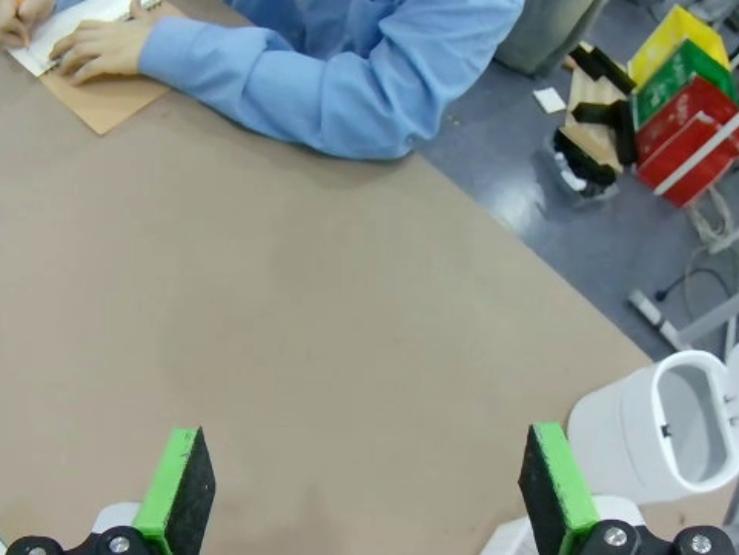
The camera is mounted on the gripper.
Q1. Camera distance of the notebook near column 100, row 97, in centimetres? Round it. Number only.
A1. 57

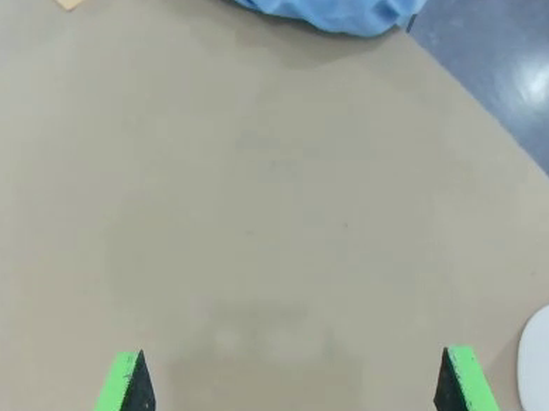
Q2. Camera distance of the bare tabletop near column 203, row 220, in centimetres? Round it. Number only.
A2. 46

